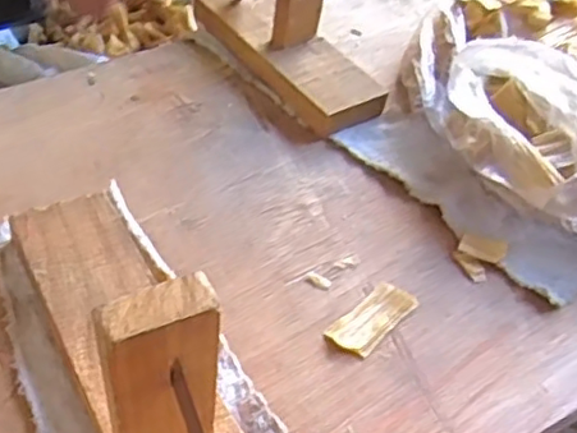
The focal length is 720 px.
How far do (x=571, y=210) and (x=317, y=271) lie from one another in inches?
6.13

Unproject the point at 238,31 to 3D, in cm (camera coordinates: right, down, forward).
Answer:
(-4.0, -14.2, 56.6)

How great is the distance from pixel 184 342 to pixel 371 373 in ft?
0.54

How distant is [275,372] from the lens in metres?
0.37

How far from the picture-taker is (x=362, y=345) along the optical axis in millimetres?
392

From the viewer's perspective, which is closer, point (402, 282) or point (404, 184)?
point (402, 282)

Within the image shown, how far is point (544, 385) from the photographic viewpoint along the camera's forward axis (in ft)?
1.30

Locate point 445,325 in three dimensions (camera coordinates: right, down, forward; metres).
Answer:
(0.088, 0.062, 0.416)

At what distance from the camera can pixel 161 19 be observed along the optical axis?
0.68m

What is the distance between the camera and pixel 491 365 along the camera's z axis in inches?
15.84

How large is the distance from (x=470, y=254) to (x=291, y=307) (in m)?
0.12

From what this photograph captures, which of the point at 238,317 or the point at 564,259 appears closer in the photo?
the point at 238,317

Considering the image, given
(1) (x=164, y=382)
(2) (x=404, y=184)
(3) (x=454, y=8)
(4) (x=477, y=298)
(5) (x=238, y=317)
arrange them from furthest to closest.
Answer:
1. (3) (x=454, y=8)
2. (2) (x=404, y=184)
3. (4) (x=477, y=298)
4. (5) (x=238, y=317)
5. (1) (x=164, y=382)

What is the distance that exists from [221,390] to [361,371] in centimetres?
7.7

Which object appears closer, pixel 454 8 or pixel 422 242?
pixel 422 242

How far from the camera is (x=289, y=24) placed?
54.0 centimetres

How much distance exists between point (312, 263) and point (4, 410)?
19.6 cm

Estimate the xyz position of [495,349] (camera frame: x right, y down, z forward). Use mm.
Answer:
(114, 75, 411)

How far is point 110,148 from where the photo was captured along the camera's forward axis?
1.567 ft

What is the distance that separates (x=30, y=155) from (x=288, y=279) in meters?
0.19

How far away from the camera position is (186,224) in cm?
44.2

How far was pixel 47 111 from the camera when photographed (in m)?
0.49

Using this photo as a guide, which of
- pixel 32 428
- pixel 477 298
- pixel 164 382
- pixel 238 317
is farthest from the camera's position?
pixel 477 298
